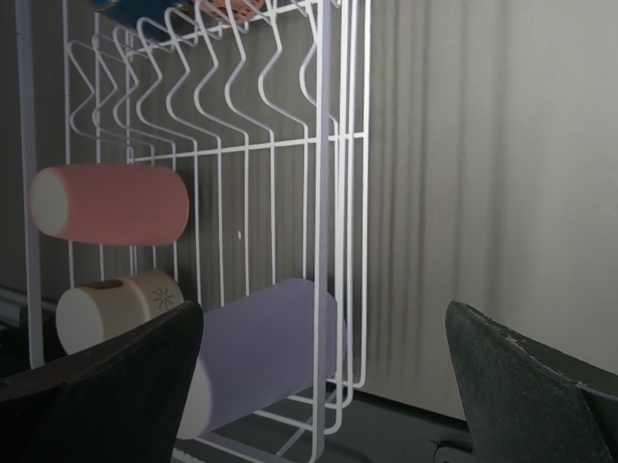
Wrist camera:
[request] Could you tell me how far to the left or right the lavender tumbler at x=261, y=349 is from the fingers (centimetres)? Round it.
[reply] 4 cm to the left
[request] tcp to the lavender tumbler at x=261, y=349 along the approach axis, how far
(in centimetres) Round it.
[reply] around 3 cm
